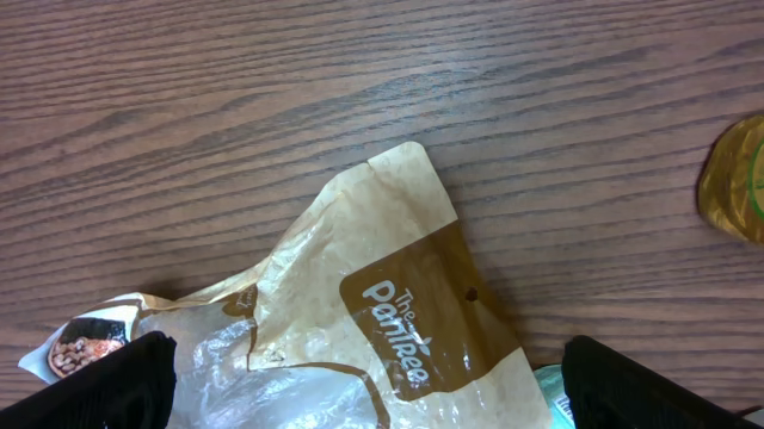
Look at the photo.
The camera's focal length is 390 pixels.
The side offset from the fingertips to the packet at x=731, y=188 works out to 0.153 meters right.
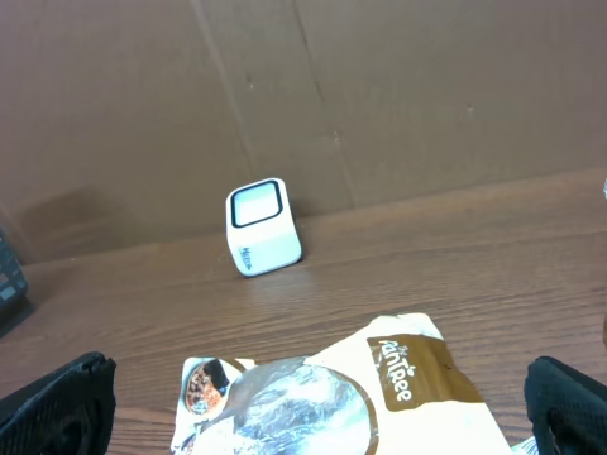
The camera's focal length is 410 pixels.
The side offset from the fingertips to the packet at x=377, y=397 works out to 0.031 meters right.
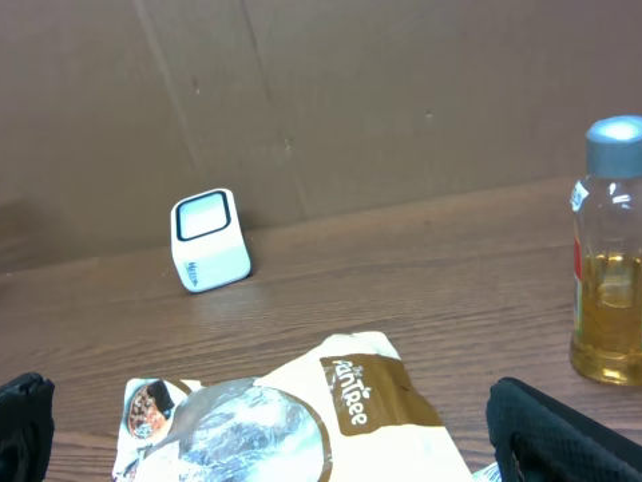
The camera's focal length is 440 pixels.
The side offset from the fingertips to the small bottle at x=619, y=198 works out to 0.183 meters right.
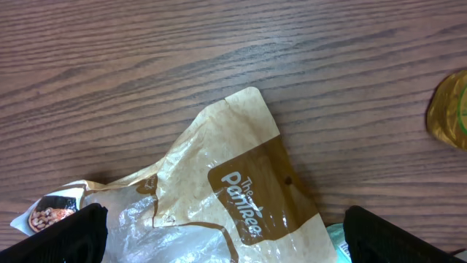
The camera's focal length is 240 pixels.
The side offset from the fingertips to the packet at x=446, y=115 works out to 0.153 meters right.
